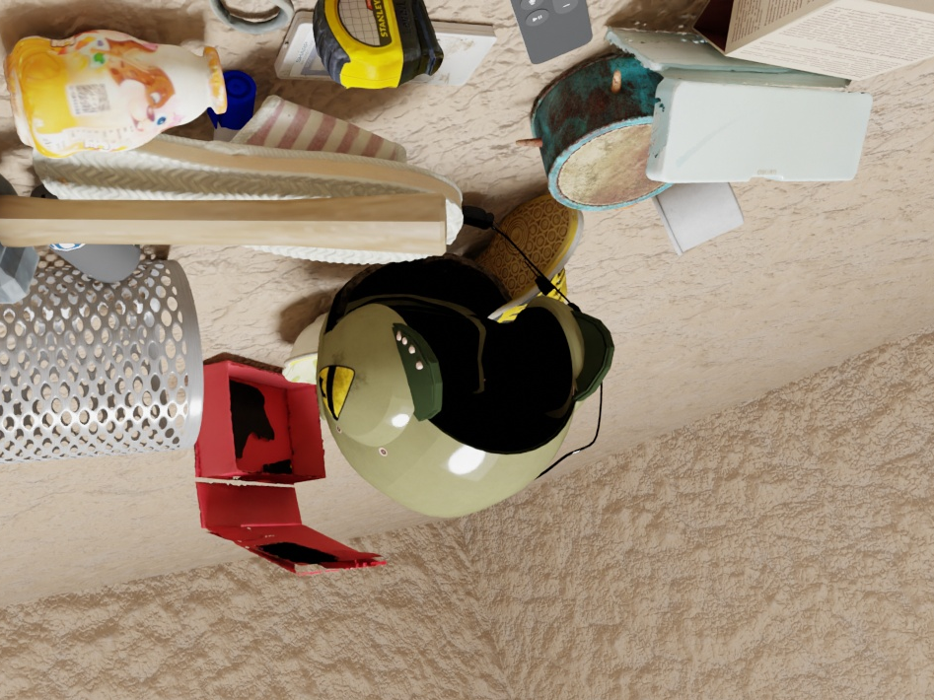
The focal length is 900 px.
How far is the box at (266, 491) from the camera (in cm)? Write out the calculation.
Opposite edges: (222, 353), (313, 573)
Actual size across the line of sight: about 27.6 cm
Size in pixels = sqrt((313 - 222)^2 + (573 - 353)^2) = 238 px
Depth = focal length * actual size / size in pixels = 900 * 27.6 / 238 = 104.4 cm
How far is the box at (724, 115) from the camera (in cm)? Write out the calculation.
Opposite edges: (608, 31), (853, 177)
Actual size across the line of sight: about 20.3 cm
Size in pixels = sqrt((853 - 608)^2 + (177 - 31)^2) = 285 px
Depth = focal length * actual size / size in pixels = 900 * 20.3 / 285 = 64.1 cm
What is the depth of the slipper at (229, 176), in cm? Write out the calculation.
Opposite edges: (31, 154), (424, 257)
Actual size across the line of sight: about 25.6 cm
Size in pixels = sqrt((424 - 31)^2 + (257 - 154)^2) = 406 px
Depth = focal length * actual size / size in pixels = 900 * 25.6 / 406 = 56.7 cm
